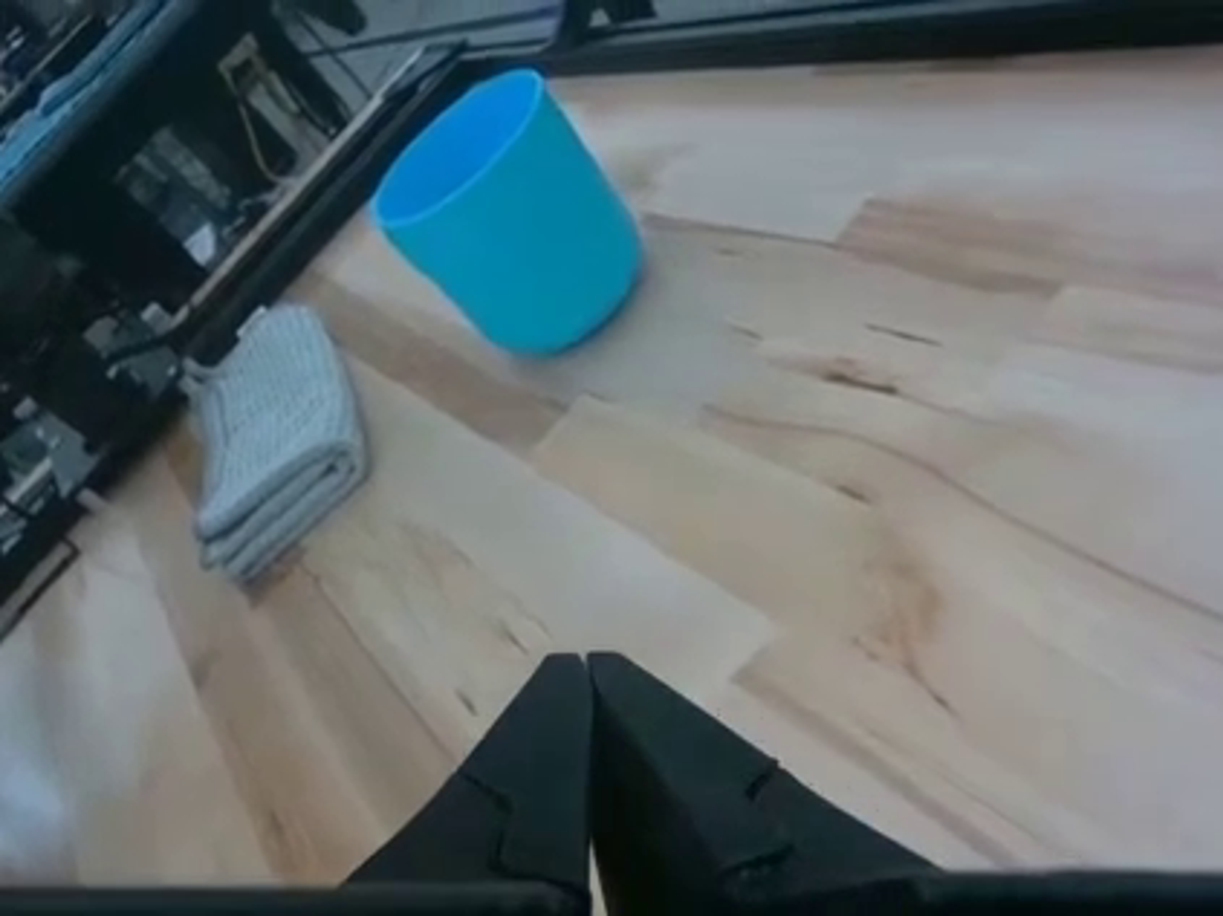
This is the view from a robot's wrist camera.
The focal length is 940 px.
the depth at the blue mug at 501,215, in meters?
roughly 0.355 m

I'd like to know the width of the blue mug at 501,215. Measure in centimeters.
roughly 7.9 cm

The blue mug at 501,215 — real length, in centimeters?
roughly 11.7 cm

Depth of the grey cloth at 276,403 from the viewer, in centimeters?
roughly 52.0 cm

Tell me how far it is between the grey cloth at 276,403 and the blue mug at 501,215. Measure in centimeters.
roughly 21.1 cm

